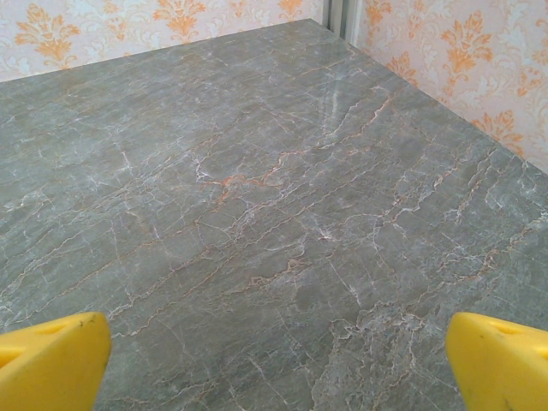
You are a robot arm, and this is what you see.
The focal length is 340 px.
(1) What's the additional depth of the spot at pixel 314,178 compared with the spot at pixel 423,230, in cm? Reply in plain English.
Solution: Roughly 3.5 centimetres farther from the camera.
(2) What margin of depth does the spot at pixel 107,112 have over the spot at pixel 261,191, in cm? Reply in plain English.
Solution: It's 7.6 centimetres farther away.
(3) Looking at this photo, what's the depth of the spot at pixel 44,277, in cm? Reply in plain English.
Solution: Maybe 19.2 centimetres.
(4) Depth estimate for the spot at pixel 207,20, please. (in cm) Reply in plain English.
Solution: About 40.9 centimetres from the camera.
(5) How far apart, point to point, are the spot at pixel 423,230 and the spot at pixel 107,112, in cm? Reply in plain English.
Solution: Straight line: 28.8 centimetres.
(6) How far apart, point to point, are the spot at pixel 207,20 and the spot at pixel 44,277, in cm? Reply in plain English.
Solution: Best guess: 34.7 centimetres.
